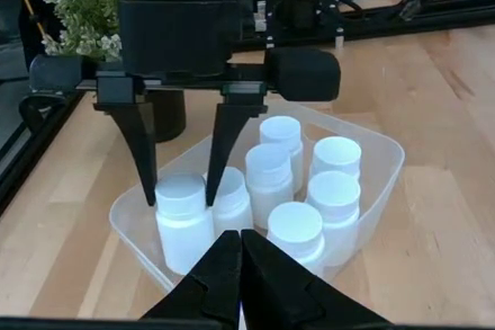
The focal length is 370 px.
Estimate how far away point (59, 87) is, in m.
0.222
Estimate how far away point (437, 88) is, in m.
0.442
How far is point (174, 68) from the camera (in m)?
0.175
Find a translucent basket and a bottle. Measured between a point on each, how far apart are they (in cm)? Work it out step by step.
Translucent basket: at (132, 217), depth ≈ 29.4 cm
Bottle: at (185, 221), depth ≈ 25.0 cm
Offset across the image ≈ 4.4 cm
Depth offset = 29.4 − 25.0 = 4.4 cm
Straight-line distance = √(offset across the image² + depth offset²) = √(4.4² + 4.4²) = 6.2 cm
